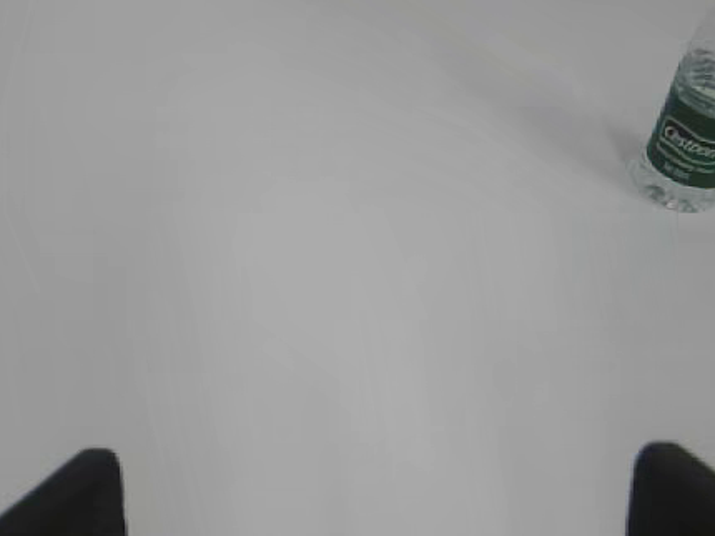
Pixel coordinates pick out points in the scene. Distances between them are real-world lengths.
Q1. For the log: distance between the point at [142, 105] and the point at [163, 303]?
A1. Approximately 18.7 cm

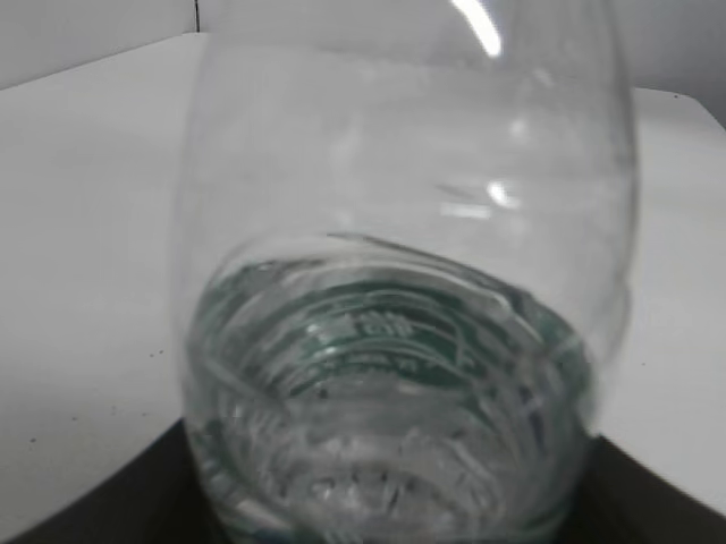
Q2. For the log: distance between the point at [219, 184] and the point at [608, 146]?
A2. Approximately 29.6 cm

